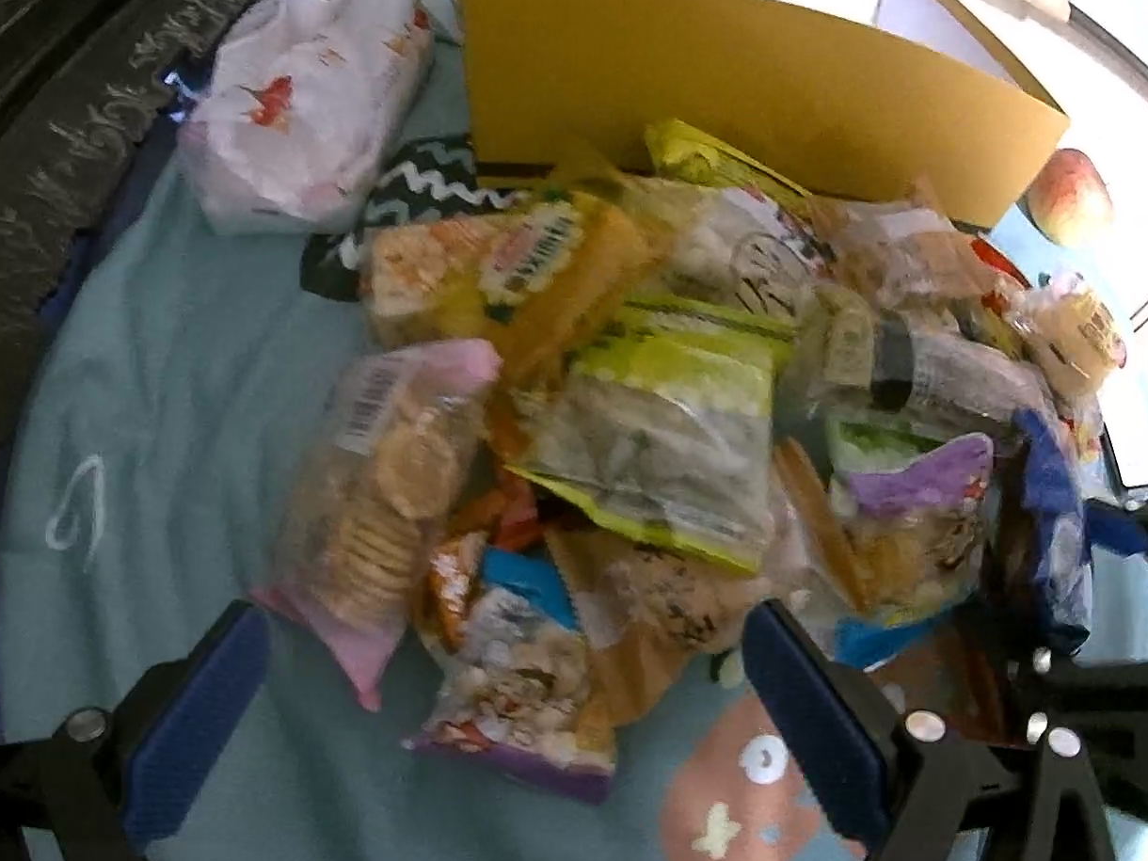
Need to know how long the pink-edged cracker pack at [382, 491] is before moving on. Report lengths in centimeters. 9.0 cm.
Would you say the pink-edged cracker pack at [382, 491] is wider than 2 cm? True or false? True.
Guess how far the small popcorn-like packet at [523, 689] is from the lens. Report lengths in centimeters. 16.2 cm.
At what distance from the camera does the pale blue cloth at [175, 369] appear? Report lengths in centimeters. 23.8 cm.
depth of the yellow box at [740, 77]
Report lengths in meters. 0.196 m.
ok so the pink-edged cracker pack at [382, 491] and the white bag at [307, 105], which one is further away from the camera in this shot The white bag.
